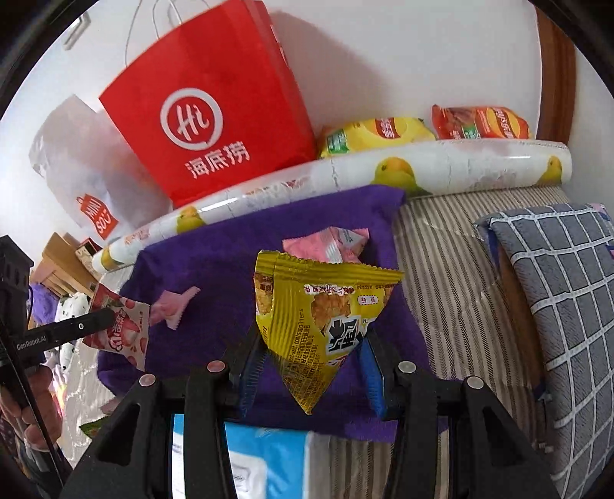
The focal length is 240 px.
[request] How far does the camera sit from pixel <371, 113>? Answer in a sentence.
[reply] From the lens, pixel <371, 113> is about 12.1 inches away.
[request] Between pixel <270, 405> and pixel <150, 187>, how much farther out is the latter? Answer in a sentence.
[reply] With pixel <270, 405> set to zero depth, pixel <150, 187> sits at 6.0 inches.
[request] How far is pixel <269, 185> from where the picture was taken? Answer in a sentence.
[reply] Seen from the camera, pixel <269, 185> lies at a depth of 9.4 inches.
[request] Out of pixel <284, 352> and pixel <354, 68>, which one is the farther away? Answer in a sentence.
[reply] Out of pixel <284, 352> and pixel <354, 68>, the one further from the camera is pixel <354, 68>.
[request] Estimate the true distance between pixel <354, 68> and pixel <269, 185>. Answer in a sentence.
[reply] The distance separating pixel <354, 68> and pixel <269, 185> is roughly 8.7 inches.
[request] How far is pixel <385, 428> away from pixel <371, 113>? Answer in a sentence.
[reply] The 3D distance between pixel <385, 428> and pixel <371, 113> comes to 15.1 inches.
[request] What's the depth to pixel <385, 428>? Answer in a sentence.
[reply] Relative to the camera, pixel <385, 428> sits at a depth of 3.9 inches.
